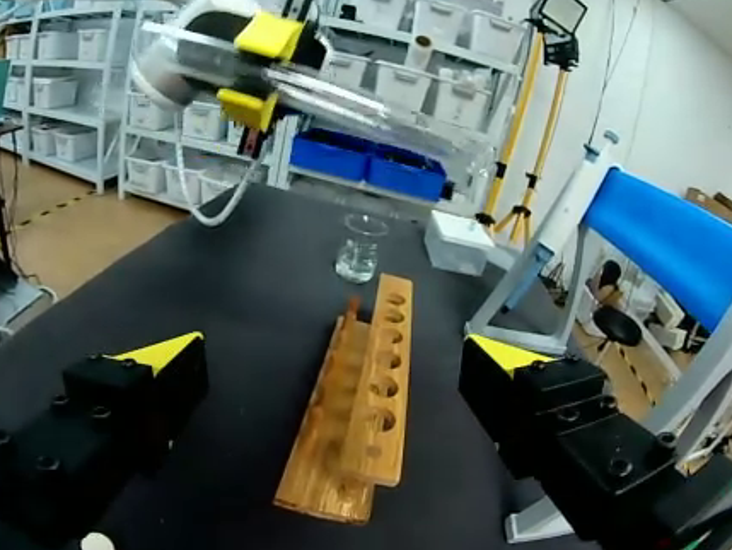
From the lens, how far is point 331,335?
1.357 feet

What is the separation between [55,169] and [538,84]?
395.3cm

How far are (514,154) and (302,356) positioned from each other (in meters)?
2.316

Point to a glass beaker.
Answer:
(362, 250)

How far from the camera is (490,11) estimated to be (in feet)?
5.929

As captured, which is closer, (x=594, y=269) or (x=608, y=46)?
(x=608, y=46)

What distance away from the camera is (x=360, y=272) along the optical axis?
52.3cm

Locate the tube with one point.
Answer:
[355, 110]

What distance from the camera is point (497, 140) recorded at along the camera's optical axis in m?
1.760

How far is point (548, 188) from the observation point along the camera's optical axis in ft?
7.638

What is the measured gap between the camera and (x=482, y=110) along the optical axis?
168.4 centimetres

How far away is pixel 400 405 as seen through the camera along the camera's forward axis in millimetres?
231

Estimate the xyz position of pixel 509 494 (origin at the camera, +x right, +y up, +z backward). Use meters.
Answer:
(0.129, -0.201, -0.261)

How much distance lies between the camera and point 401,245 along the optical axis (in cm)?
69.5

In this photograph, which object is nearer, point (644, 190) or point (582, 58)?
point (644, 190)

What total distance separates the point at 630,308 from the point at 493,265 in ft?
7.354

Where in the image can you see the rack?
(355, 403)

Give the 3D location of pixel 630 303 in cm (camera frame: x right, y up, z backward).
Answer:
(195.1, -30.1, -213.6)

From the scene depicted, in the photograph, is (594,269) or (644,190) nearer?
(644,190)

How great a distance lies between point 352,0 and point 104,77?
1779 millimetres
